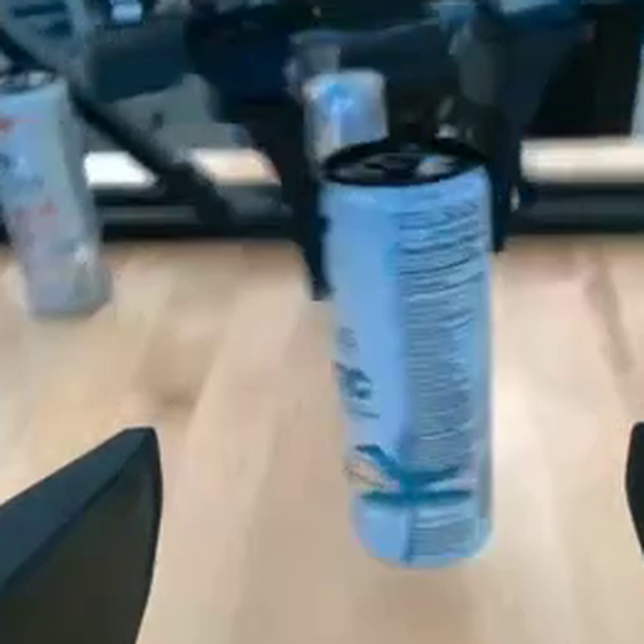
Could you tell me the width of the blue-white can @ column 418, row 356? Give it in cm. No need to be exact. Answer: I'd say 5 cm.
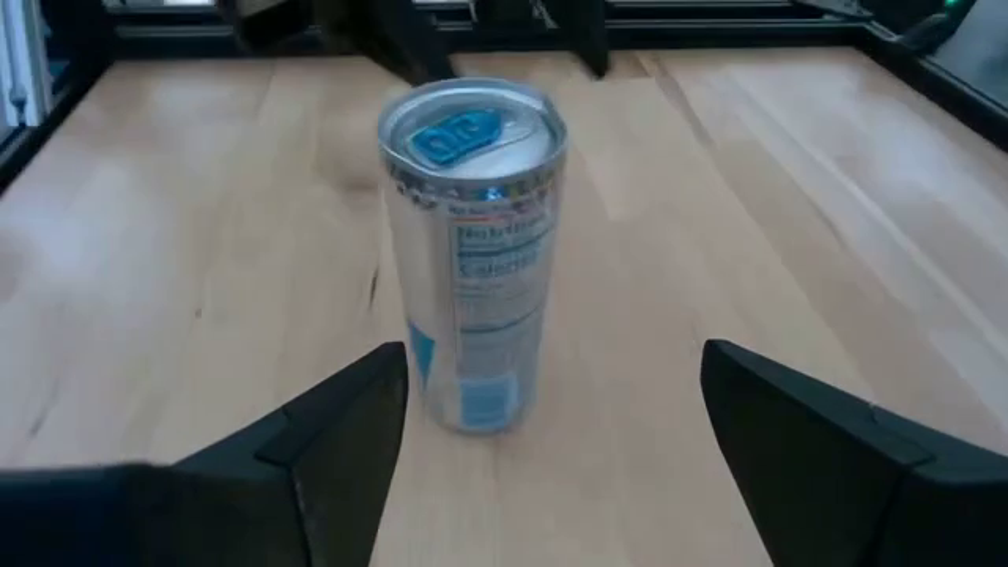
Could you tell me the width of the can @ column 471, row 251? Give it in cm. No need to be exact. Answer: I'd say 5 cm.
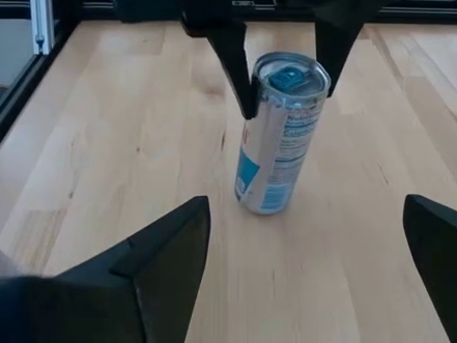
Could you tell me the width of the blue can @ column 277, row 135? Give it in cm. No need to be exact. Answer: I'd say 5 cm.
